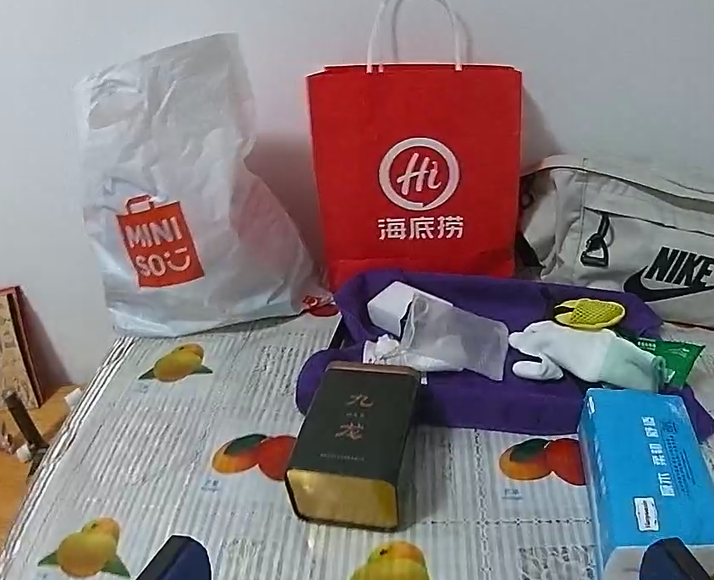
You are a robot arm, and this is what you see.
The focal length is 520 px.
Q: For the translucent pouch at pixel [450, 335] and the dark tea tin at pixel [354, 449], which is farther from the camera?
A: The translucent pouch
Q: Please identify which of the grey Nike bag at pixel [662, 246] and the purple cloth at pixel [485, 398] is nearest the camera.
A: The purple cloth
Q: Give the 3D distance separating the white Miniso bag at pixel [172, 212] and the translucent pouch at pixel [450, 335].
A: Approx. 12.1 inches
Q: Figure out the depth difference between the red paper bag at pixel [417, 170] and the closer blue tissue pack at pixel [653, 484]
A: Approx. 10.8 inches
